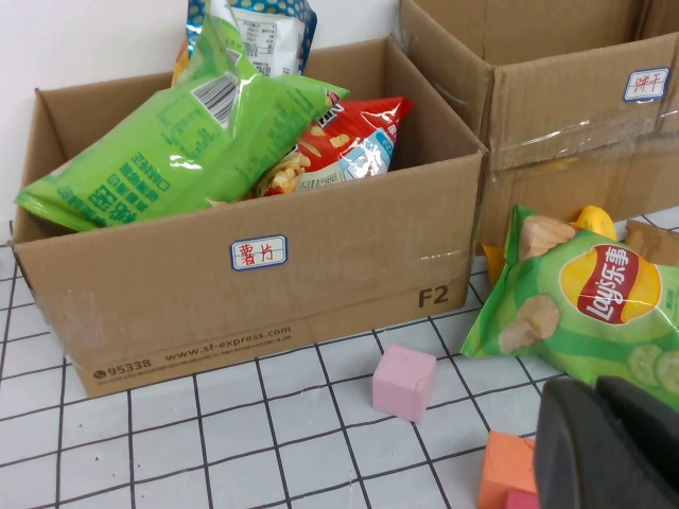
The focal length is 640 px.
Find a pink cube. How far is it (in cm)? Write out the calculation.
Position in the image: (404, 375)
Endpoints: (394, 414), (413, 350)
Size in the image = sqrt((413 - 394)^2 + (414 - 350)^2) = 67 px
True size: about 4.7 cm
Distance = focal length * true size / size in the image = 640 * 4.7 / 67 = 44.9 cm
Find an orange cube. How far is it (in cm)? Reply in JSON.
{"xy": [507, 467], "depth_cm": 38.3}
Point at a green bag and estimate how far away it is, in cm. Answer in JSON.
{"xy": [198, 143], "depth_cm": 39.9}
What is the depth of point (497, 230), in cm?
55.5
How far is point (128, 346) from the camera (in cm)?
44.9
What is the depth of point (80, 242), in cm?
38.0
